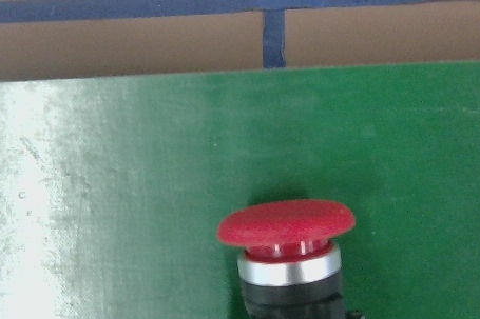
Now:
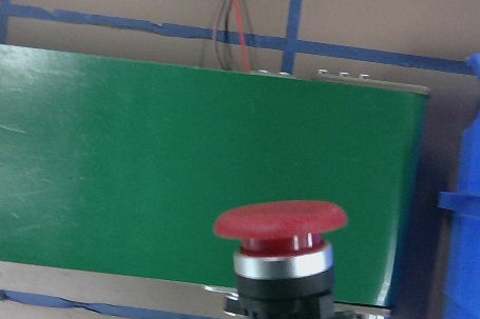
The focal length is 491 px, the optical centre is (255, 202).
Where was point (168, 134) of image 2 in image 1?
out of view
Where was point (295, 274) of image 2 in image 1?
moved
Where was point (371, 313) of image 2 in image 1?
out of view
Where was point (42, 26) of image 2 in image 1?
[350, 22]
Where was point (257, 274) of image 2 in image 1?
moved
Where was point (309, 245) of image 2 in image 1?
moved
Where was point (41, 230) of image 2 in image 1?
out of view
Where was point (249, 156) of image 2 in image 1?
out of view
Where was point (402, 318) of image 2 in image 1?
out of view
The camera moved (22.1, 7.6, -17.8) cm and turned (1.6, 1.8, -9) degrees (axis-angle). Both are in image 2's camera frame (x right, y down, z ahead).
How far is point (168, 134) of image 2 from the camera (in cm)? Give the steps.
In image 1: out of view, so can't triangulate
Depth by eye ≈ 33.9 cm
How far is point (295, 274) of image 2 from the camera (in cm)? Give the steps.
In image 1: it moved, so can't triangulate
Depth by eye ≈ 14.6 cm
